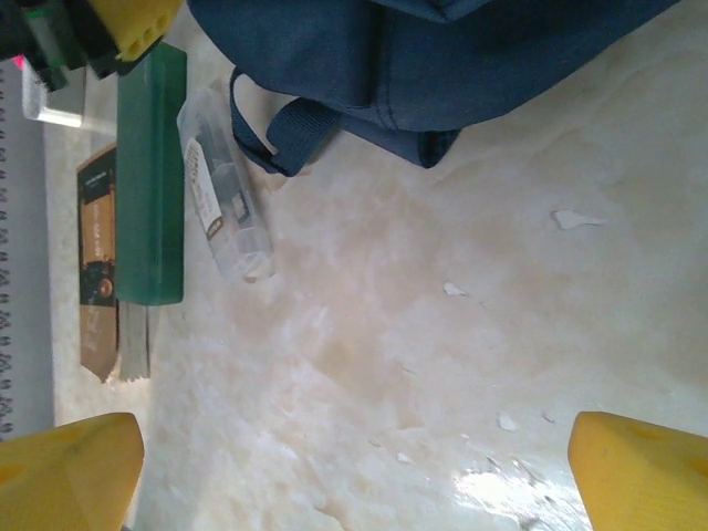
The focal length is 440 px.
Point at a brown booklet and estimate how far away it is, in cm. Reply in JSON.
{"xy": [97, 267], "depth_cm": 41.2}
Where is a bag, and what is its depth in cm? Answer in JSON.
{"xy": [443, 56], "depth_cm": 14.0}
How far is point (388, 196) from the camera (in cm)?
20.1
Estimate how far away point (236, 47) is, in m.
0.180
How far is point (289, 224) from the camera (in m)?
0.248
